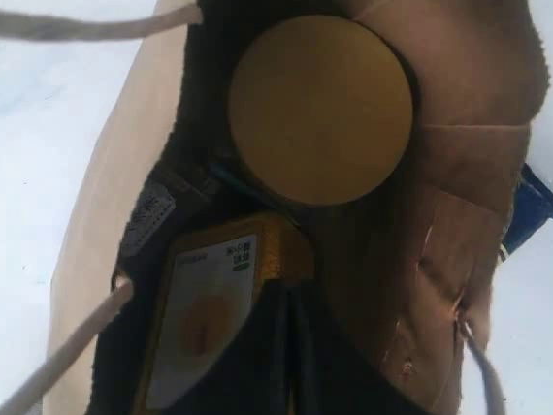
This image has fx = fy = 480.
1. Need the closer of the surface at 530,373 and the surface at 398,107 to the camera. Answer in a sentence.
I'd say the surface at 398,107.
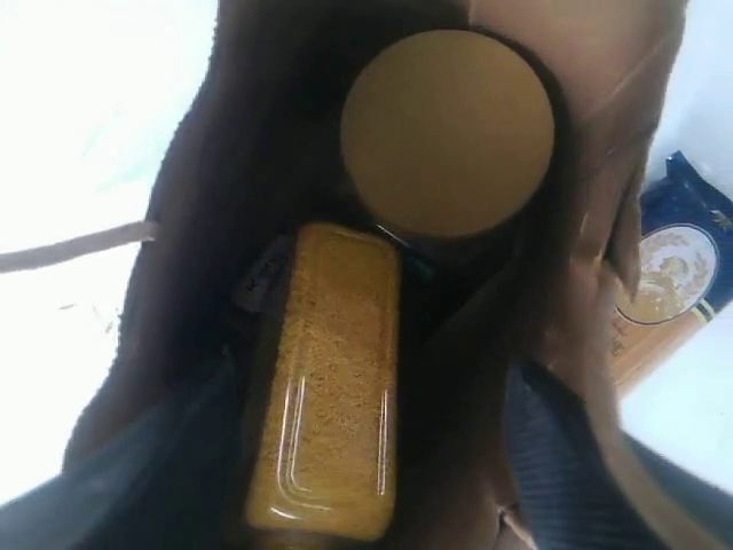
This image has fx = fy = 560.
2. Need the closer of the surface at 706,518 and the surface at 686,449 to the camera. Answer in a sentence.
I'd say the surface at 706,518.
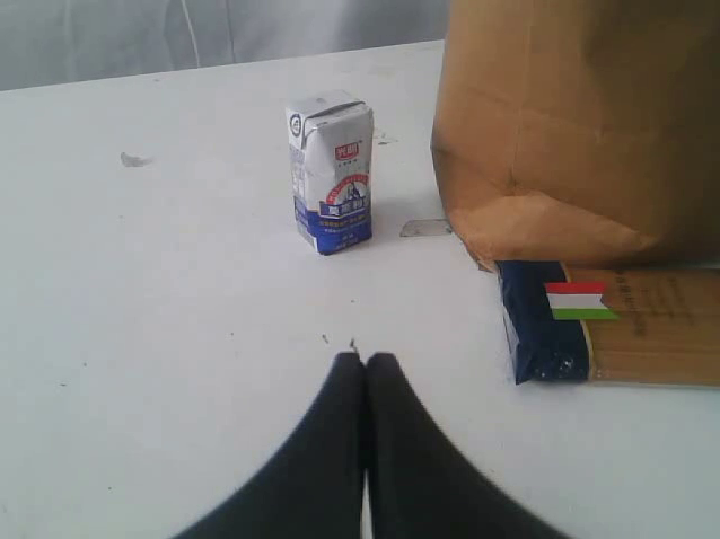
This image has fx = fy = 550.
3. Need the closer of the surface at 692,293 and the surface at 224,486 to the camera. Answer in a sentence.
I'd say the surface at 224,486.
